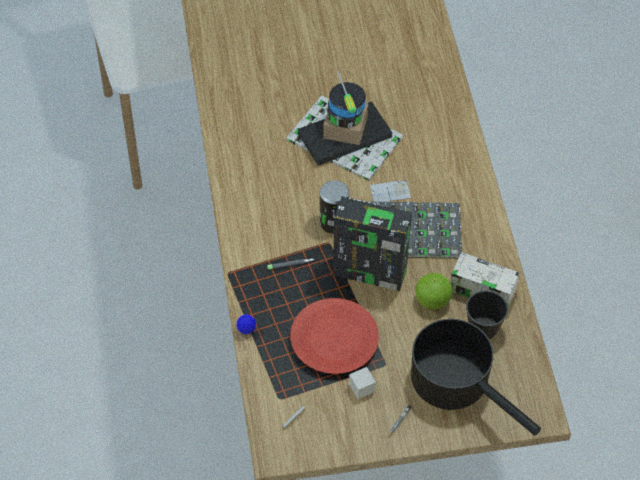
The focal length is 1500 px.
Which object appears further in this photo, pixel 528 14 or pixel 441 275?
pixel 528 14

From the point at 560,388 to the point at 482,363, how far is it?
93.7 cm

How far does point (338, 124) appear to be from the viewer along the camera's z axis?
137.63 inches

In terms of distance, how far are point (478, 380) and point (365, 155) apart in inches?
27.63

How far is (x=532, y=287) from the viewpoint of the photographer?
14.092ft

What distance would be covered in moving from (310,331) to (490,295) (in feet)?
1.305

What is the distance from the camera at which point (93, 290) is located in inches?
168.38

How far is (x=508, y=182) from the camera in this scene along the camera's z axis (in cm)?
451.6

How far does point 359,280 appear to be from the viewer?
10.989 feet

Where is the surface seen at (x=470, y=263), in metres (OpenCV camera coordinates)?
(0.330, 0.052, 3.298)

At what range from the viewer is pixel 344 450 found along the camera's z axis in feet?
10.200

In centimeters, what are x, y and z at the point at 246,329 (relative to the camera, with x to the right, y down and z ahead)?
(-15.8, 19.3, 324.2)

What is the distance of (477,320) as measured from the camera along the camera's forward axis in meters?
3.292

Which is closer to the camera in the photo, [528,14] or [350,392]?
[350,392]

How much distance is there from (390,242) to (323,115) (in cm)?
53.9

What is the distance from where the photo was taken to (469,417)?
3.157 m

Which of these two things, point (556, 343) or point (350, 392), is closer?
point (350, 392)
